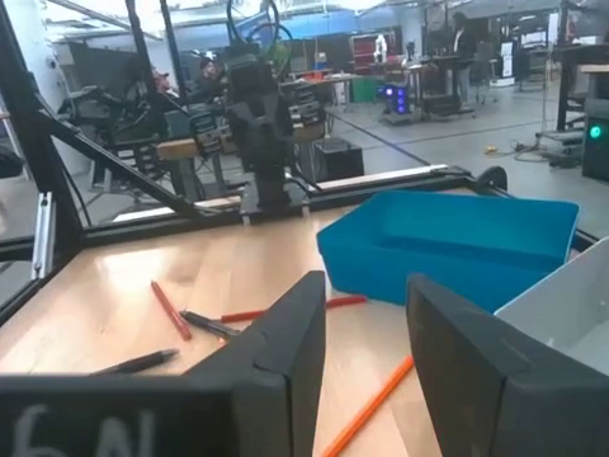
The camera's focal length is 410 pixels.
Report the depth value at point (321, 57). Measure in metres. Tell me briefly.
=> Measured from the camera, point (321, 57) is 4.58 m away.
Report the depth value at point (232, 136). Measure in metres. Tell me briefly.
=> Measured from the camera, point (232, 136) is 0.57 m away.
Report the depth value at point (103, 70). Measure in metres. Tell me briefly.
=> Measured from the camera, point (103, 70) is 2.21 m away.
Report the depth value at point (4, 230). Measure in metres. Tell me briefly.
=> Measured from the camera, point (4, 230) is 3.32 m away.
